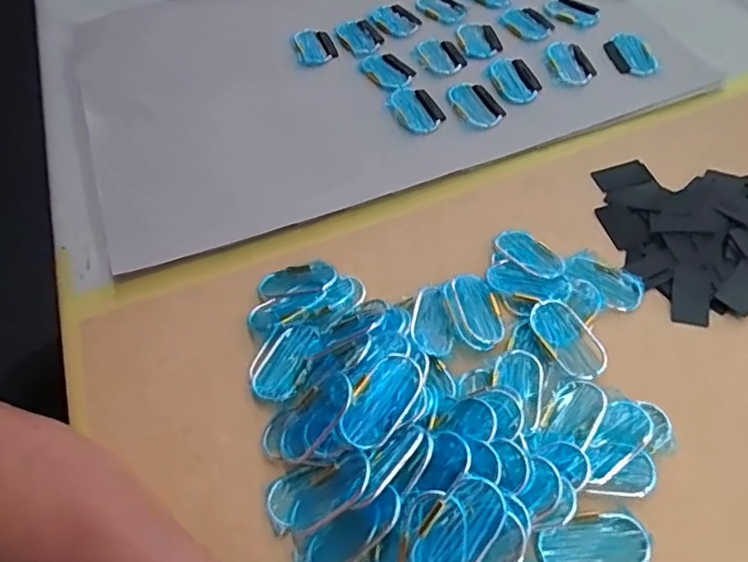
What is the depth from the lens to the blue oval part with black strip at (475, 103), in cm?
51.5
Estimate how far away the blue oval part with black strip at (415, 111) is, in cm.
51.2
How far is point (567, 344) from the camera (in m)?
0.374
